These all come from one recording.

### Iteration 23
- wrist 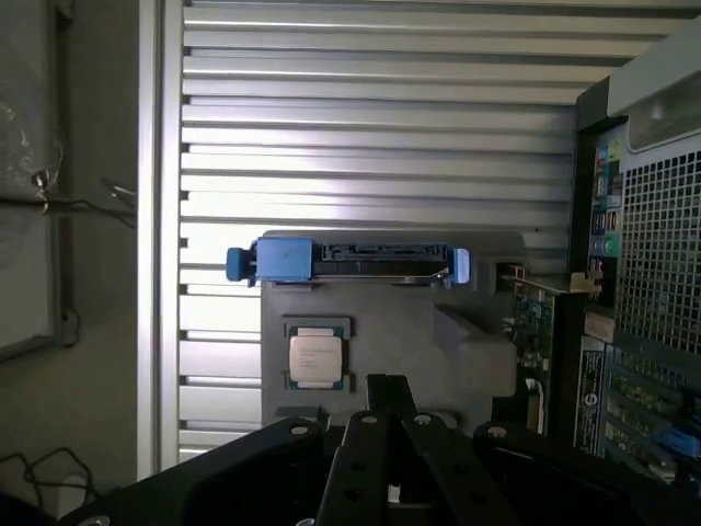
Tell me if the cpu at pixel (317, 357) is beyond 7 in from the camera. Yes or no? yes
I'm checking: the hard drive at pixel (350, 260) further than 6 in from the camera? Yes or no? yes
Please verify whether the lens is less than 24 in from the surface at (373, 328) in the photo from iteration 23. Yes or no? yes
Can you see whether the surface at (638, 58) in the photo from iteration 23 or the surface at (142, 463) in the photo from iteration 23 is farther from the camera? surface at (142, 463) in the photo from iteration 23

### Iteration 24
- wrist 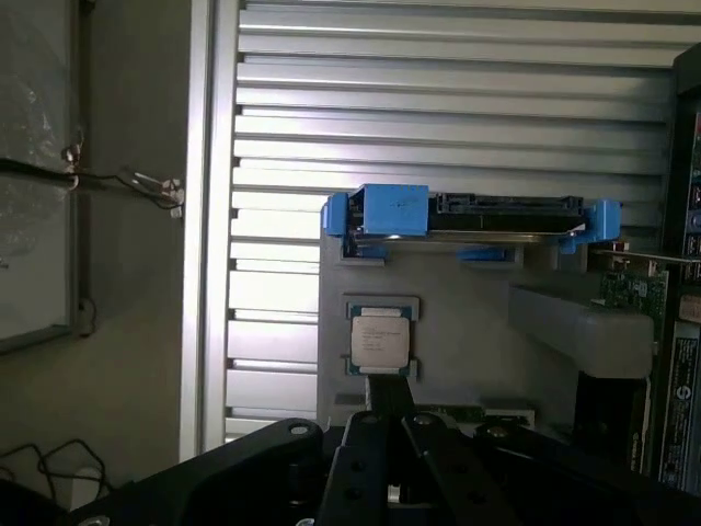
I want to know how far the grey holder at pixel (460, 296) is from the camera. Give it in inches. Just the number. 12.8
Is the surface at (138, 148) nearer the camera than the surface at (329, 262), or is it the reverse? surface at (329, 262)
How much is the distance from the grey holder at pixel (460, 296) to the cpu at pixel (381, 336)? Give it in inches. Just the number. 2.7
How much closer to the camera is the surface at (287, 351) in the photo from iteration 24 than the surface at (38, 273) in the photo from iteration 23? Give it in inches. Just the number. 29.7
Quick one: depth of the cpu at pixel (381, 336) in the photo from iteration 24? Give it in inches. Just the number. 12.4
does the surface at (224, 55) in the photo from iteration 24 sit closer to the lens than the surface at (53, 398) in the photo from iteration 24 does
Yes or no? yes
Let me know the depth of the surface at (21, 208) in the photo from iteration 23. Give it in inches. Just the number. 19.9
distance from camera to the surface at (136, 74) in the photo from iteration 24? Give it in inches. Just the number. 44.1
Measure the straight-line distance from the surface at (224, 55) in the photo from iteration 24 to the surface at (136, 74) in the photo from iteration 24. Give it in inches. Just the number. 38.5
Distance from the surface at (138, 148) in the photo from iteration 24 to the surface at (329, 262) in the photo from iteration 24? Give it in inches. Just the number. 39.9
